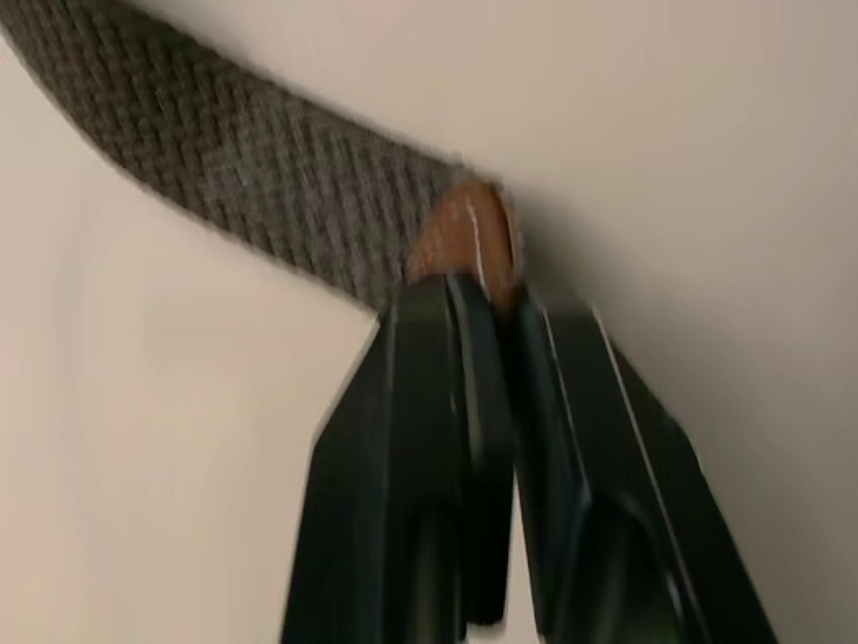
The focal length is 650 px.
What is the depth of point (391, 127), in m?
0.122
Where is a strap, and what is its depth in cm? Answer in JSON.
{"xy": [324, 194], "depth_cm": 12.4}
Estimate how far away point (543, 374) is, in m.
0.069
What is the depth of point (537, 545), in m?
0.067
